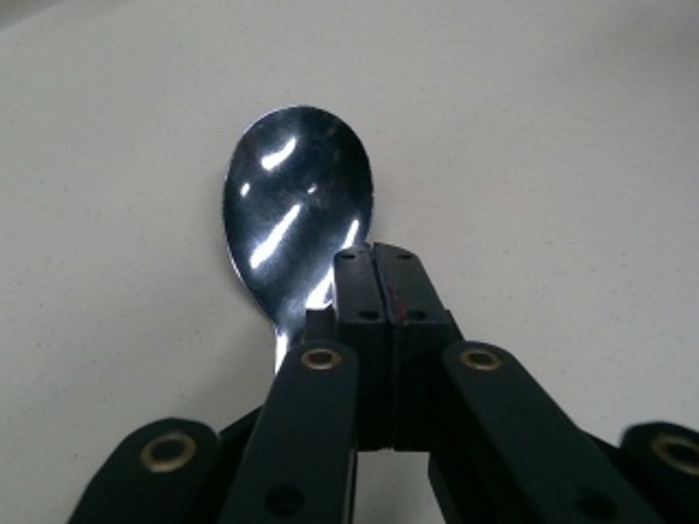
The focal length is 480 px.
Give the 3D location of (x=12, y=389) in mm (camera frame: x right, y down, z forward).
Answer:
(-74, 28, 99)

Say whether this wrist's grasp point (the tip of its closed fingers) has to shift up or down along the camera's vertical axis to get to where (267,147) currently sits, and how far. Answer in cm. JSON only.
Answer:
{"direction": "up", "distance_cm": 3.4}

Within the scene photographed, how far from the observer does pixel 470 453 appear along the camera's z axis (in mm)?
61

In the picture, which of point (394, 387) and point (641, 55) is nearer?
point (394, 387)

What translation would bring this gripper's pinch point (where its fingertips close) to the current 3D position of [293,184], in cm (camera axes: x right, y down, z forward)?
(-1.6, -2.5, -0.8)

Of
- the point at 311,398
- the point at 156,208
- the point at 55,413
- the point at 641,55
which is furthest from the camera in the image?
the point at 641,55

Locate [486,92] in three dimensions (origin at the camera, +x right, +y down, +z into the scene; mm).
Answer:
(43, -54, 153)

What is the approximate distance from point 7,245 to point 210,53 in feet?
0.26

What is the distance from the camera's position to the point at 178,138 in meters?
0.13

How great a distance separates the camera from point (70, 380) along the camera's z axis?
102 millimetres

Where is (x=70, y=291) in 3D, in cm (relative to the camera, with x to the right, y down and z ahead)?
(-6.7, 0.7, 11.0)

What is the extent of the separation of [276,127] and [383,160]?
1.50 inches

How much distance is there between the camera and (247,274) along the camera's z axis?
0.10m

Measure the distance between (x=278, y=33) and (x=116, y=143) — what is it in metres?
0.06

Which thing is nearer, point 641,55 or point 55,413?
point 55,413

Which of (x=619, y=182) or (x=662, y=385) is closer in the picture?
(x=662, y=385)

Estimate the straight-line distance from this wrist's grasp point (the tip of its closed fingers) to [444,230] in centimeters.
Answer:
3.2

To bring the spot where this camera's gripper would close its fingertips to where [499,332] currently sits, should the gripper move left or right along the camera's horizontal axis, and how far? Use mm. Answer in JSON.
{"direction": "right", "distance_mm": 34}

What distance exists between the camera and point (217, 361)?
4.26 inches

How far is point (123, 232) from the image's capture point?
11.8 centimetres

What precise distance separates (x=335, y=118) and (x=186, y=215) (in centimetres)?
4.6

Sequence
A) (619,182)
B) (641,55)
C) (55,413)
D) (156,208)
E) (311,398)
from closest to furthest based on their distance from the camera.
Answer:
1. (311,398)
2. (55,413)
3. (156,208)
4. (619,182)
5. (641,55)

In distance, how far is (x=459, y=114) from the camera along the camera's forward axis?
14.8 centimetres

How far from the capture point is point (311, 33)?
15.4cm

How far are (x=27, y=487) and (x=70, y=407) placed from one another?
17 mm

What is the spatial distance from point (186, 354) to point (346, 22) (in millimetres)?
119

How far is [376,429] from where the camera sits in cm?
7.6
